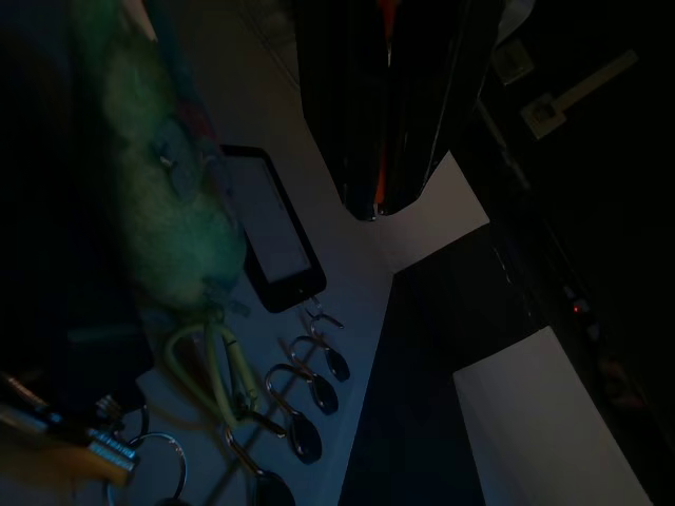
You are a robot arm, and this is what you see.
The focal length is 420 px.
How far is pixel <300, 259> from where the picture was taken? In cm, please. 30.2
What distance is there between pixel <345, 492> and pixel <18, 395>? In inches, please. 6.2
